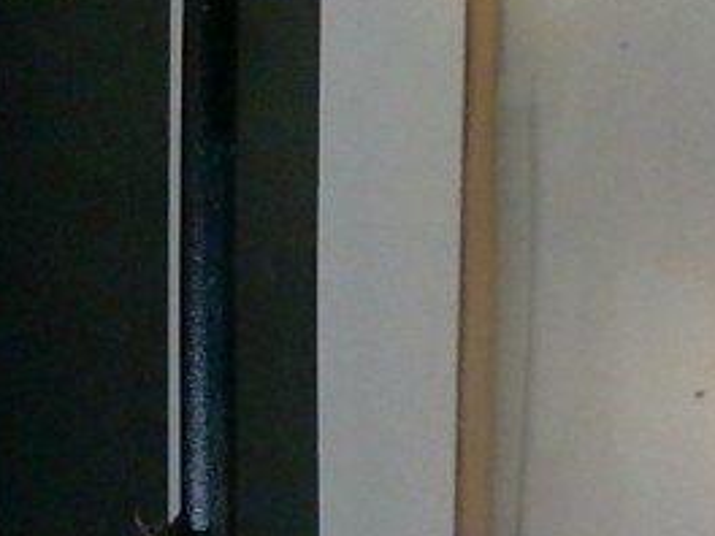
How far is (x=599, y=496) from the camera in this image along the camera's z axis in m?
0.25

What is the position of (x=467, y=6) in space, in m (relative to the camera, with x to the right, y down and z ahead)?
(0.028, -0.064, 0.271)

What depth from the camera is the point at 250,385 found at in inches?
3.76

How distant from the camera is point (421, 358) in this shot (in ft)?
0.81

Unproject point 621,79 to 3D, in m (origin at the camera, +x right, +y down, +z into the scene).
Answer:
(0.063, -0.045, 0.255)

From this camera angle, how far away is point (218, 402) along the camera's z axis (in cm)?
9.4

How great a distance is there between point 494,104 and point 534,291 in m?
0.05

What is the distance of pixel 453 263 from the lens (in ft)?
0.85

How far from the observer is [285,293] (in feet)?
0.33

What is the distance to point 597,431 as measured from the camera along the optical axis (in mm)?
252

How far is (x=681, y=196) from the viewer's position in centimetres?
24.3

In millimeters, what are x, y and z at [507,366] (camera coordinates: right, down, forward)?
(38, 25, 268)

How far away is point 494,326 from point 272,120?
181 millimetres

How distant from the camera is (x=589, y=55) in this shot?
0.855 ft
